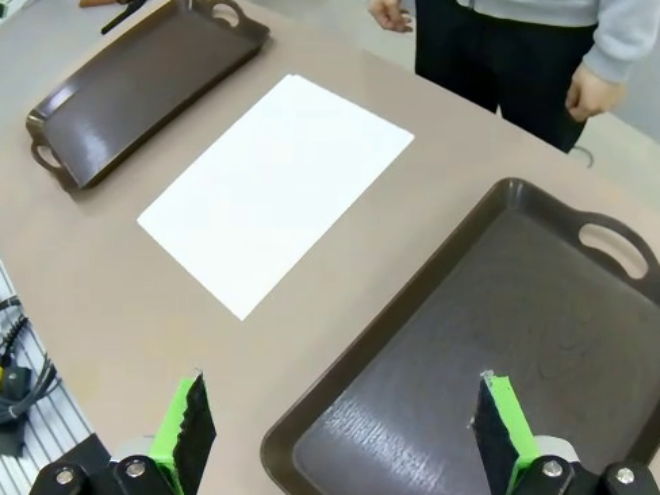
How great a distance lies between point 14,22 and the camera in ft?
9.294

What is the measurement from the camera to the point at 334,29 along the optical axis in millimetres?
2092

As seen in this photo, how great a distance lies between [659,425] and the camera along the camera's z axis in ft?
1.173

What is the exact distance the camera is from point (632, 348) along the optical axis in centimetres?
40.8

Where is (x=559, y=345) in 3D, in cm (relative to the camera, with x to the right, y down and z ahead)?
(21.8, 9.5, 42.6)

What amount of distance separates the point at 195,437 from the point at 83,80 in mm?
842

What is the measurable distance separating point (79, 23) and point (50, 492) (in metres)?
3.211

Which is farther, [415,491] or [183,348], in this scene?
[183,348]

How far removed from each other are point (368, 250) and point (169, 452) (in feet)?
1.402

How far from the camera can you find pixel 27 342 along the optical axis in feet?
2.314

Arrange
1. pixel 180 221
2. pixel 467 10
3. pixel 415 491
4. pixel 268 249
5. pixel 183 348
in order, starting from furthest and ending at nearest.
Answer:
pixel 467 10, pixel 180 221, pixel 268 249, pixel 183 348, pixel 415 491

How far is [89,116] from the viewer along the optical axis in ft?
2.360

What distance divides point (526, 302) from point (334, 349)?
0.196 m

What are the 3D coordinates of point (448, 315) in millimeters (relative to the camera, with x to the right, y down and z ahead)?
(115, 66, 462)

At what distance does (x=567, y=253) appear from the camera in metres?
0.468

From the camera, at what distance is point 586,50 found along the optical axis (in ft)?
2.138

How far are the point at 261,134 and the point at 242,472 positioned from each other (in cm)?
41.5

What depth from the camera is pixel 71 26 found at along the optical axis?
2.537 m

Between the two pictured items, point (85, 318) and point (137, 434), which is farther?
point (85, 318)

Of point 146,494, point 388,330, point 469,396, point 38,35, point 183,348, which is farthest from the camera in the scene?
point 38,35

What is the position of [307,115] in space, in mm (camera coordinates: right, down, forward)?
(-30, -174, 630)

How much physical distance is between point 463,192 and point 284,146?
0.231 metres

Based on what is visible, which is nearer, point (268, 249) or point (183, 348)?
point (183, 348)
